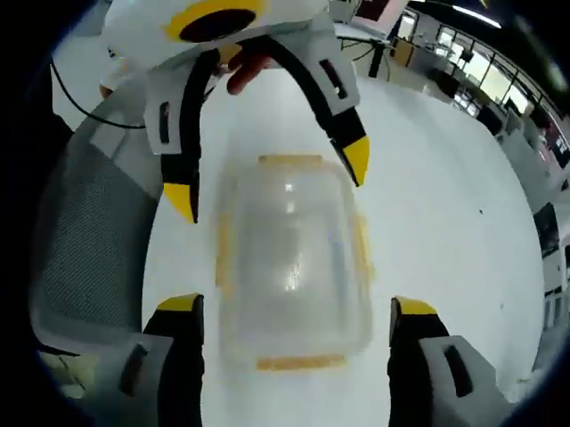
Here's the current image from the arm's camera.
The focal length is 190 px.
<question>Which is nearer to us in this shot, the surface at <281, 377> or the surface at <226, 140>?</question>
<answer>the surface at <281, 377></answer>
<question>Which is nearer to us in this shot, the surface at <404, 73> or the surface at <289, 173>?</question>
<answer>the surface at <289, 173></answer>
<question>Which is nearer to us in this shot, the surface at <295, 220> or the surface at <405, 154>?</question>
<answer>the surface at <295, 220></answer>
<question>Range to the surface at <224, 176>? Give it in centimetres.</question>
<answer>~25.3 cm</answer>
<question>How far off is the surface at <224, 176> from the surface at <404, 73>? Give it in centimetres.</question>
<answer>~413.8 cm</answer>
